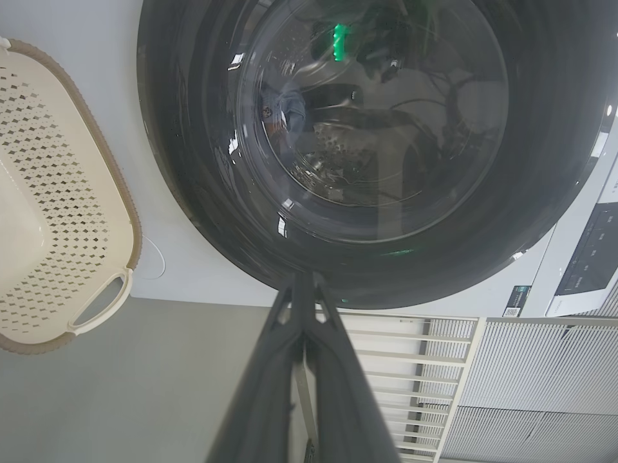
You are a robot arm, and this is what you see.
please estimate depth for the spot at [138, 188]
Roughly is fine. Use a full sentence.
In this image, the depth of the spot at [138, 188] is roughly 42 centimetres.
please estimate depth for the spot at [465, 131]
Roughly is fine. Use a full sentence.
In this image, the depth of the spot at [465, 131] is roughly 35 centimetres.
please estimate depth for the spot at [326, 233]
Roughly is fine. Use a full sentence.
In this image, the depth of the spot at [326, 233] is roughly 42 centimetres.
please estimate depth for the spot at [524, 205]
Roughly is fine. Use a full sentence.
In this image, the depth of the spot at [524, 205] is roughly 33 centimetres.
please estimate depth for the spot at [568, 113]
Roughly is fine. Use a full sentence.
In this image, the depth of the spot at [568, 113] is roughly 28 centimetres.
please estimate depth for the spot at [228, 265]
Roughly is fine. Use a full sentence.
In this image, the depth of the spot at [228, 265] is roughly 48 centimetres.
